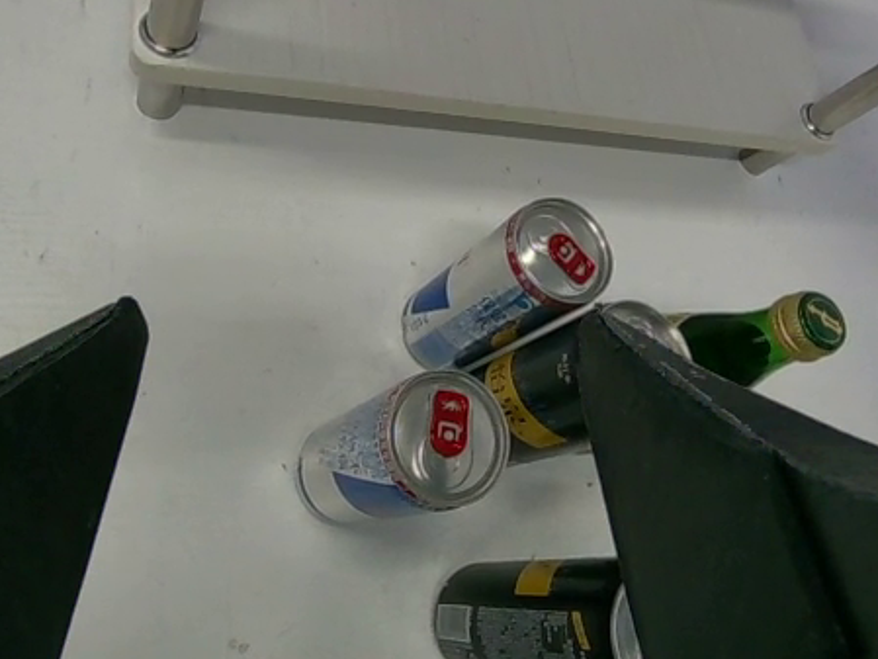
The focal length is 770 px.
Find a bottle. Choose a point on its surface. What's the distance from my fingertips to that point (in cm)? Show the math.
Where the fingertips would meet: pixel (357, 325), depth ≈ 14.9 cm
Bottle: pixel (746, 347), depth ≈ 33.6 cm
Forward = object depth - fingertip depth = 33.6 - 14.9 = 18.7 cm
Right of the fingertips ≈ 16.4 cm
Down from the fingertips ≈ 3.2 cm
Straight-line distance = sqrt(forward^2 + right^2 + down^2) = sqrt(18.7^2 + 16.4^2 + 3.2^2) = 25.1 cm
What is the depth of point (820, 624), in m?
0.066
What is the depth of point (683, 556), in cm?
9.6
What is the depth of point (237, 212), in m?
0.437
